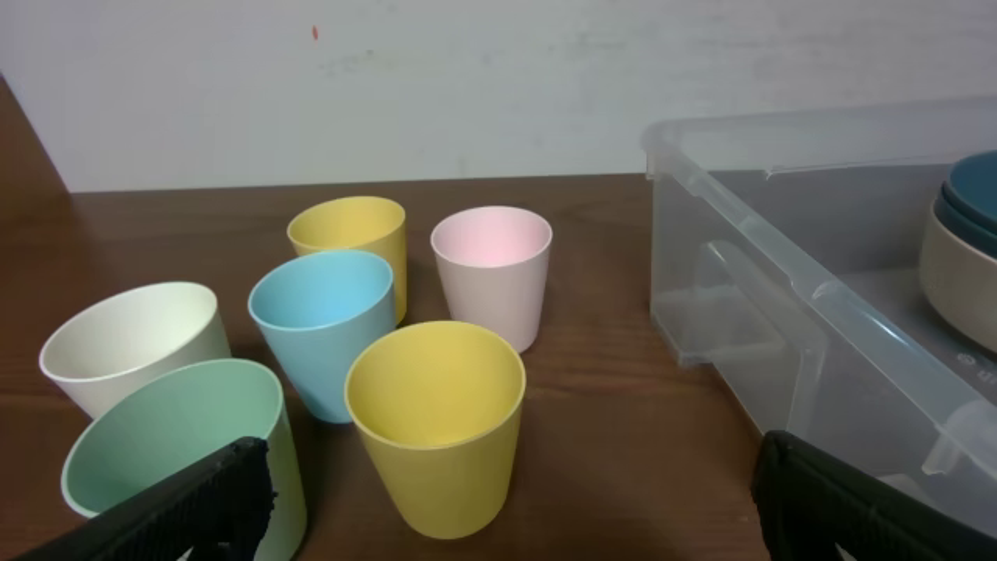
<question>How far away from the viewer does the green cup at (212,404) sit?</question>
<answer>about 233 millimetres</answer>
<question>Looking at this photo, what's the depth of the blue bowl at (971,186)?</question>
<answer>about 304 millimetres</answer>
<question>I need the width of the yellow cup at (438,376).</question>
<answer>about 68 millimetres</answer>
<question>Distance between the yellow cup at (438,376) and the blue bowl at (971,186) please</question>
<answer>about 338 millimetres</answer>
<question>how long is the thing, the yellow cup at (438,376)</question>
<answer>about 98 millimetres</answer>
